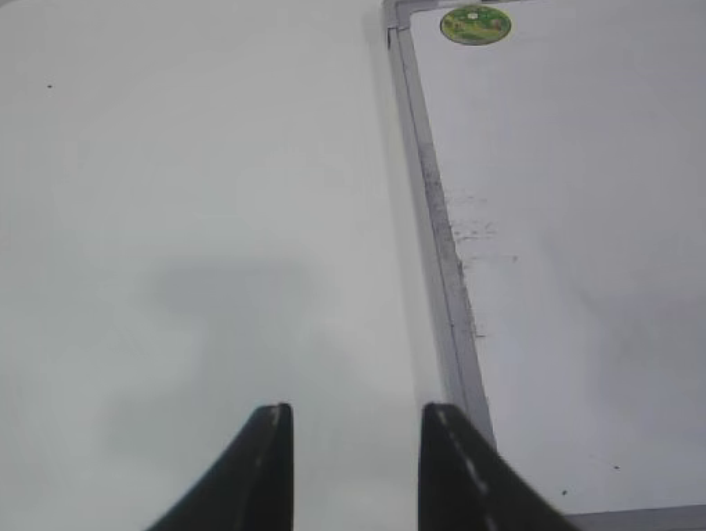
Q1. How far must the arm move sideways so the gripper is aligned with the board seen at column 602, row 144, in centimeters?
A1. right by 16.2 centimeters

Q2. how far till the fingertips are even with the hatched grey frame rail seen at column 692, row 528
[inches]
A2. 5.4 inches

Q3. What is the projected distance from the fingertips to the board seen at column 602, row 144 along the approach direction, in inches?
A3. 13.5 inches

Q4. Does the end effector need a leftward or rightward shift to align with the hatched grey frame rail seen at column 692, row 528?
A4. right

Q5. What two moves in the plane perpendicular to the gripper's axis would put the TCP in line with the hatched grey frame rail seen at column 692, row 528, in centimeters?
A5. right by 14.6 centimeters; down by 13.1 centimeters

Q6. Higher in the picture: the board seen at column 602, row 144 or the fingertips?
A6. the board seen at column 602, row 144

